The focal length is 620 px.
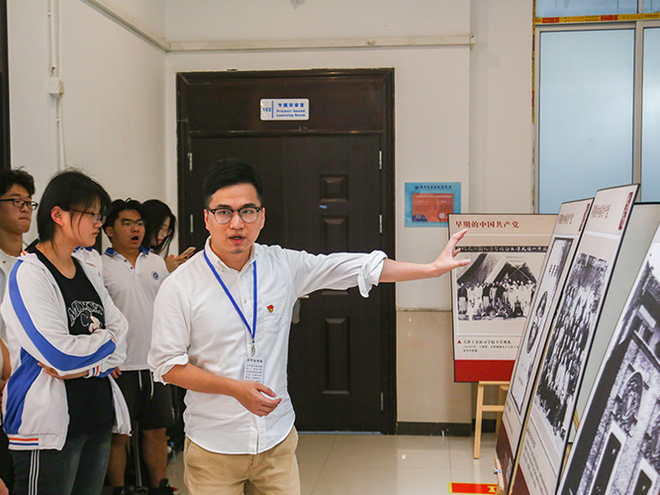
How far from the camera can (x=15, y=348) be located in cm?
198

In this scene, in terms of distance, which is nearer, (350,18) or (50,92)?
(50,92)

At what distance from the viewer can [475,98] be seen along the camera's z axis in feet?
14.8

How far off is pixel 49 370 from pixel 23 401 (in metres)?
0.12

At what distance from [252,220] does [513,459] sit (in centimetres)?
110

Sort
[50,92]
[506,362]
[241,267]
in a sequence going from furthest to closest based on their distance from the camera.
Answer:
[506,362] → [50,92] → [241,267]

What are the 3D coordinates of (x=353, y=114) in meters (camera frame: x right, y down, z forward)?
(0.17, -0.96, 4.44)

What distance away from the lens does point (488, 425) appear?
4.47 m

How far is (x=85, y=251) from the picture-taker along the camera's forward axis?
2.80 m

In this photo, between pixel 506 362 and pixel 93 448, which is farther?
pixel 506 362

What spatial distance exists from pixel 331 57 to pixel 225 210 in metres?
3.02

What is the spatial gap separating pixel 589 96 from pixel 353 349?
2.51 meters

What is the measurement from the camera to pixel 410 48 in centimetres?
442

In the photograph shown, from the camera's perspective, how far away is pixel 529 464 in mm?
1647

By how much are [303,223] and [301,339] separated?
0.85m

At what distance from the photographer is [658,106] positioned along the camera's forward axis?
4451mm

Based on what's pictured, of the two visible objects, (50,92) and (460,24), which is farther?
(460,24)

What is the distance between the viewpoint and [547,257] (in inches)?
84.0

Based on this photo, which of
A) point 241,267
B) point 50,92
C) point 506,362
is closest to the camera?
point 241,267

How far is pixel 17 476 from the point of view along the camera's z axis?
1.93 meters

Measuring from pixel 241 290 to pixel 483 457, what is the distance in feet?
9.30

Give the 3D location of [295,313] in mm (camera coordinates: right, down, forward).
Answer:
(-249, 472, 4413)

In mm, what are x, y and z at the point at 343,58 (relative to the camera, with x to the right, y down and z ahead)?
(99, -1362, 4453)
